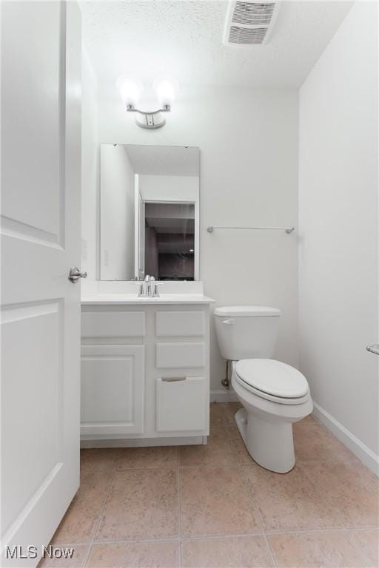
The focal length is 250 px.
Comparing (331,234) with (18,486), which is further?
(331,234)

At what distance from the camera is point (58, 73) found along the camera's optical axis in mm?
812

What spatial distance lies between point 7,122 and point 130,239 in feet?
3.85

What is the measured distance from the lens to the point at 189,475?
3.73 ft

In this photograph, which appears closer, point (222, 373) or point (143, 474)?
point (143, 474)

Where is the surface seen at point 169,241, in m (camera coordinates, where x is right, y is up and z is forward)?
(-0.15, 0.31, 1.80)

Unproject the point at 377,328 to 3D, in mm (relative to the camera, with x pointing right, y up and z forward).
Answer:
(880, -206, 1169)

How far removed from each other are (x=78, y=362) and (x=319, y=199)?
1.67 meters

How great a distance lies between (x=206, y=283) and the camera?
6.02ft

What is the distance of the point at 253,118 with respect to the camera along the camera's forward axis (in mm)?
1846

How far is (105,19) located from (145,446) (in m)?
2.27

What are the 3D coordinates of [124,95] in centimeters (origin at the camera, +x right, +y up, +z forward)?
(-43, 124, 165)

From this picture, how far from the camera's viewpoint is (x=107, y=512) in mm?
949

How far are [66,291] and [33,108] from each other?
55 centimetres

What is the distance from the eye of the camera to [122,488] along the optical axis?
106cm

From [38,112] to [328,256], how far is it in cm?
155

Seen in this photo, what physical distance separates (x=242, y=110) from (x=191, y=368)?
1.84 m

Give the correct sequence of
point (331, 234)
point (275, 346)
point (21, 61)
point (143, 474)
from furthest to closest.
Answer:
point (275, 346), point (331, 234), point (143, 474), point (21, 61)

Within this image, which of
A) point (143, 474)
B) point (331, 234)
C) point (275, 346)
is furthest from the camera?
point (275, 346)

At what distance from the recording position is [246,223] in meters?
1.86

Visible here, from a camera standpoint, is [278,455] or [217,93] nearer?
[278,455]

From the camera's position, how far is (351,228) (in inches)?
52.4

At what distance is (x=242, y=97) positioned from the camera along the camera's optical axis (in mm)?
1835
